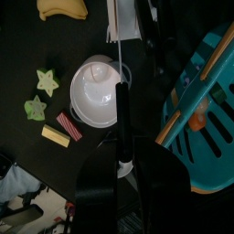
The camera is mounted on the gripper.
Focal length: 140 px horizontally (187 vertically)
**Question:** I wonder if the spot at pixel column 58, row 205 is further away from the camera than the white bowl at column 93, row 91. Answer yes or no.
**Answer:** yes

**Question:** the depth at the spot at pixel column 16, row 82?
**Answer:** approx. 34.1 cm

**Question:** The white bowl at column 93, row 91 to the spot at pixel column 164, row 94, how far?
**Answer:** approx. 17.0 cm

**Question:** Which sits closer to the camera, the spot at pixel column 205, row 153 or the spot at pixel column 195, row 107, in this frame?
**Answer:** the spot at pixel column 195, row 107

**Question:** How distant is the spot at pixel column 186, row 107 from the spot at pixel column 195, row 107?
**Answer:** approx. 1.2 cm

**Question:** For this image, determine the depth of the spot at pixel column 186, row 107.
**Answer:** approx. 21.8 cm

